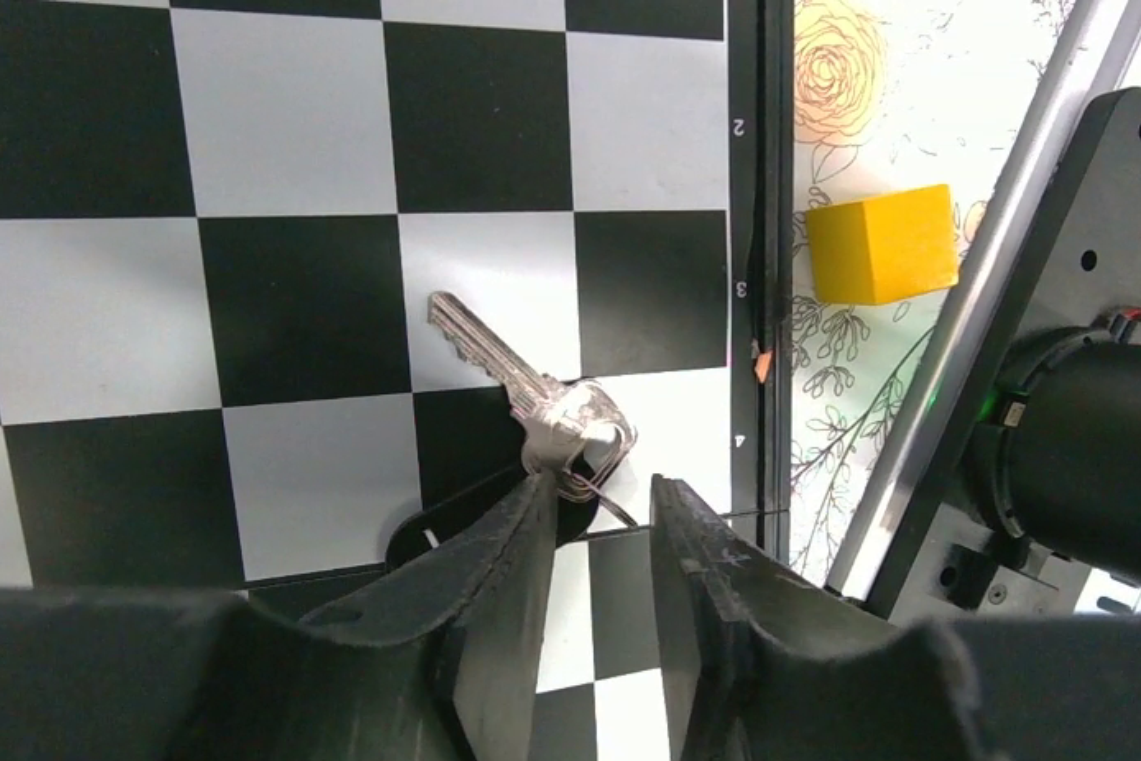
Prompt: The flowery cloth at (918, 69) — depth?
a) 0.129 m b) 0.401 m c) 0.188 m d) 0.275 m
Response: c

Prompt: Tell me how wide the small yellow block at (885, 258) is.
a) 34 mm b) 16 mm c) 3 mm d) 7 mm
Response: a

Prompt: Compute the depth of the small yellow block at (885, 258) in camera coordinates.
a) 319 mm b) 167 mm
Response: b

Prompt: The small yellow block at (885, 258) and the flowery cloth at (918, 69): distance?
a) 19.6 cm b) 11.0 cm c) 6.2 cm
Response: c

